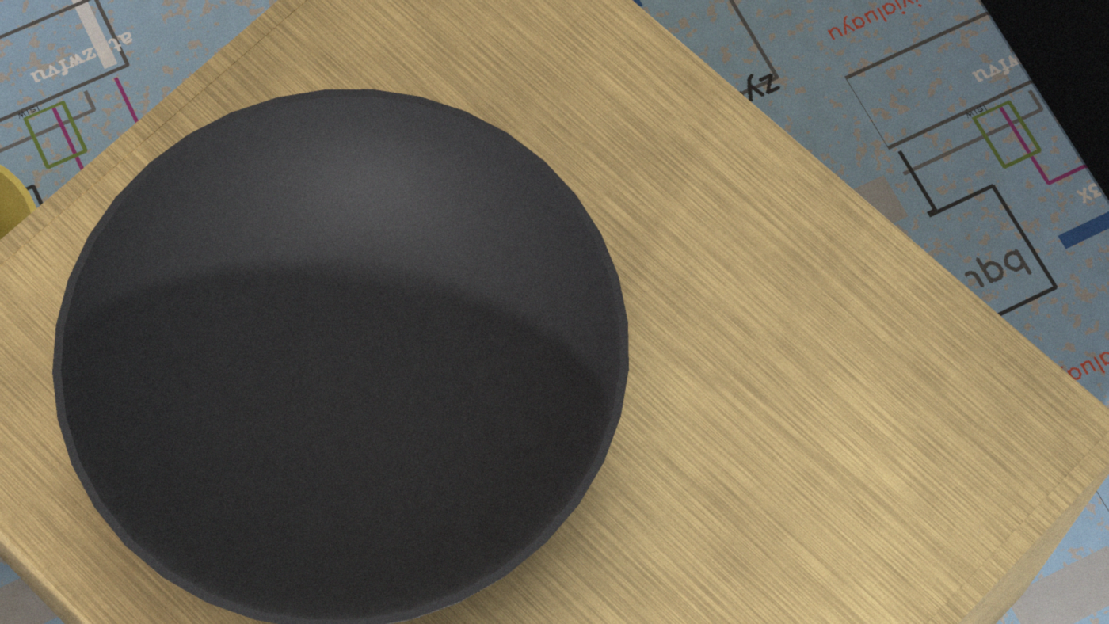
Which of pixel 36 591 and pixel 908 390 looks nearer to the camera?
pixel 908 390

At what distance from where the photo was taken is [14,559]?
96.8 cm

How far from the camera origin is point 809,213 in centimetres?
90.4

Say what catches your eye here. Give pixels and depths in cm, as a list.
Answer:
- bowl (341, 358): 87.9 cm

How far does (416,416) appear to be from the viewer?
2.856 ft

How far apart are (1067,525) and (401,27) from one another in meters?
0.331

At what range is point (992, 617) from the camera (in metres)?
1.013

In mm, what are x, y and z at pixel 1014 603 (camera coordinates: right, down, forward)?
(210, 133, 1088)

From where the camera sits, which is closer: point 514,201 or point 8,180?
point 514,201

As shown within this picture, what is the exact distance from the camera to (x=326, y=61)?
928mm

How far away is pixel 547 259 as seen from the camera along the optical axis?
0.861 m

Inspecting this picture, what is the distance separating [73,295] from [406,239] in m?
0.129

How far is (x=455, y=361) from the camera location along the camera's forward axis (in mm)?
878

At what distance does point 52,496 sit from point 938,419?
324 millimetres

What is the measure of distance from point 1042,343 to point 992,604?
23.0cm

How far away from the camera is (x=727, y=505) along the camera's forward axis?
0.862 meters

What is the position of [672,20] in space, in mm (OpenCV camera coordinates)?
(59, -146, 1198)
